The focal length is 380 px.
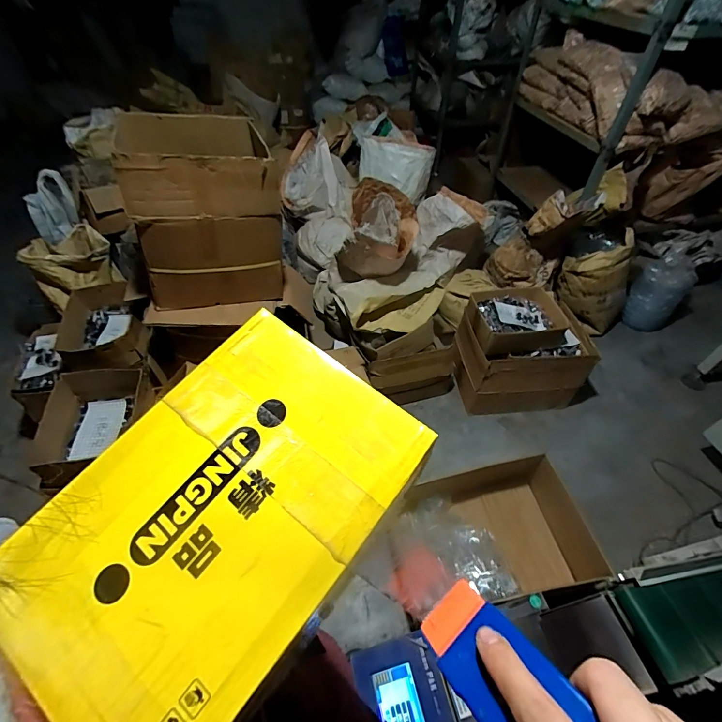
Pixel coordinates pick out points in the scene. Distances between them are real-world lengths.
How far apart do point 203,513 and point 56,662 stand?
0.101 metres

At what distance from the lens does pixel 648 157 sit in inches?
60.10

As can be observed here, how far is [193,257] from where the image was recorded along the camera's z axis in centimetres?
109.0

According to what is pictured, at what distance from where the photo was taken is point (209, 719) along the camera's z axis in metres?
0.195

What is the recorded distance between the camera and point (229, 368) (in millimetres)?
277

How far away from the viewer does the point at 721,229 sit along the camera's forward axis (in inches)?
79.36

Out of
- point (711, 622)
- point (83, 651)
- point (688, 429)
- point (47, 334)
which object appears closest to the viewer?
point (83, 651)

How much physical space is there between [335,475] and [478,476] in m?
1.172

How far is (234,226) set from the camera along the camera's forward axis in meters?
1.068

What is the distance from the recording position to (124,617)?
0.215 m

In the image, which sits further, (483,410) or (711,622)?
(483,410)

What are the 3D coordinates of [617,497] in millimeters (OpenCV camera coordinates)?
(952, 505, 1410)

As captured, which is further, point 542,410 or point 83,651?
point 542,410

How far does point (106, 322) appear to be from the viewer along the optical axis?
1397mm

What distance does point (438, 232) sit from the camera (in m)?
1.608

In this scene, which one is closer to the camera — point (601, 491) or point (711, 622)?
point (711, 622)

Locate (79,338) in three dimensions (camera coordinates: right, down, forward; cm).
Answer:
(-105.3, -8.4, 142.0)

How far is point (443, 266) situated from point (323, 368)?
1581mm

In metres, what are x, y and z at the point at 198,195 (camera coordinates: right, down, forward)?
(-0.418, -0.427, 0.979)

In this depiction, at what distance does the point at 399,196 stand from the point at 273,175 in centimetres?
64.6

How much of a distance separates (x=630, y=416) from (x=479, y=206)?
113.3cm

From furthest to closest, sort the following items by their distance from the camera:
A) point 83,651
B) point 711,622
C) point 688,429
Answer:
point 688,429, point 711,622, point 83,651

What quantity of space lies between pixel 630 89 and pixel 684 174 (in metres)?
0.512
